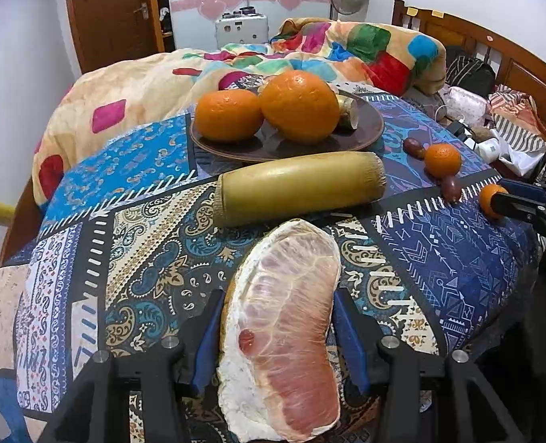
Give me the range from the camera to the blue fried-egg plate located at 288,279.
No blue fried-egg plate in view
From the camera, how far is the yellow-green cane chunk located at 301,189?
0.144 m
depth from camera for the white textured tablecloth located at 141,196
Not visible
